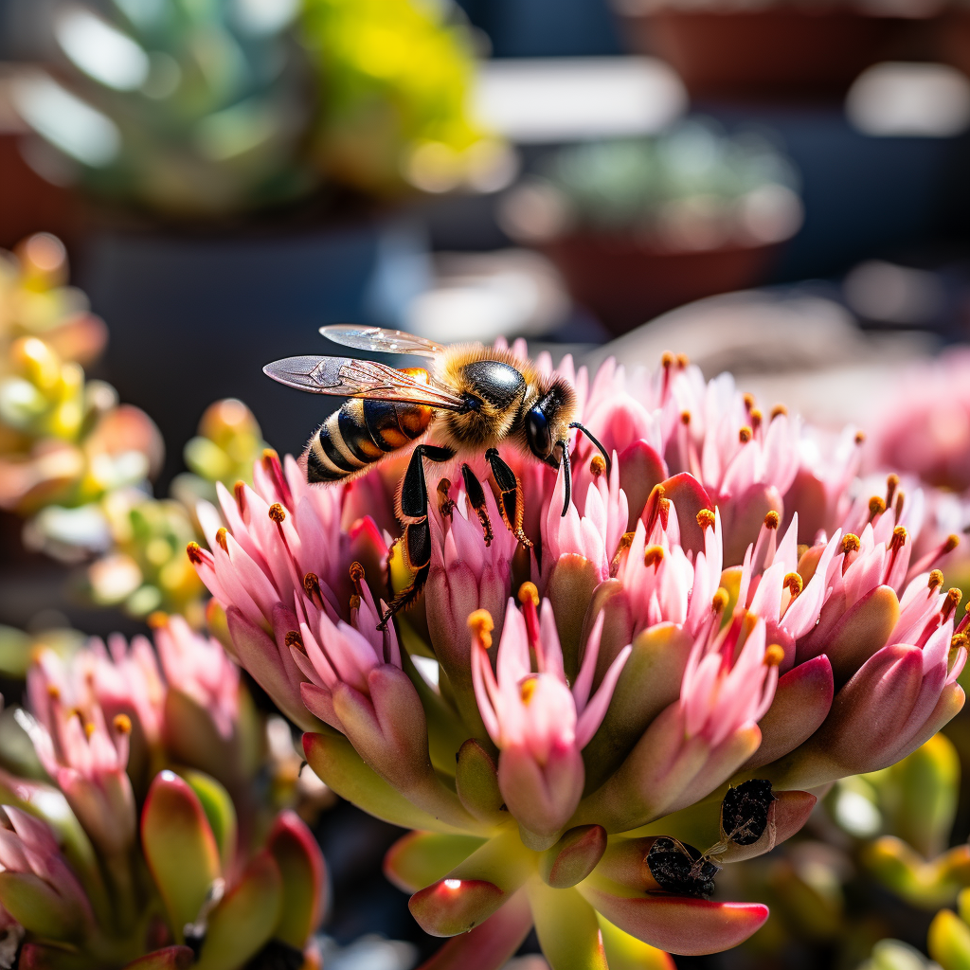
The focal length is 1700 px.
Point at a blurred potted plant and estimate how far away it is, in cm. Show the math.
Pixel: (658, 219)
Endpoints: (513, 234), (799, 199)
Size in pixels = sqrt((799 - 513)^2 + (234 - 199)^2) = 288 px
Physical size ≈ 9.2 cm
Depth = focal length * physical size / size in pixels = 1700 * 9.2 / 288 = 54.3 cm
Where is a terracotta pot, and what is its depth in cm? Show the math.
Pixel: (767, 47)
Endpoints: (636, 42), (891, 49)
Size in pixels = sqrt((891 - 636)^2 + (49 - 42)^2) = 255 px
Physical size ≈ 9.3 cm
Depth = focal length * physical size / size in pixels = 1700 * 9.3 / 255 = 62.0 cm
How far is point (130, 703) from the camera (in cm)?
18.3
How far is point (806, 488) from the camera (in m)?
0.174
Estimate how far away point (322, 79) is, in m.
0.351
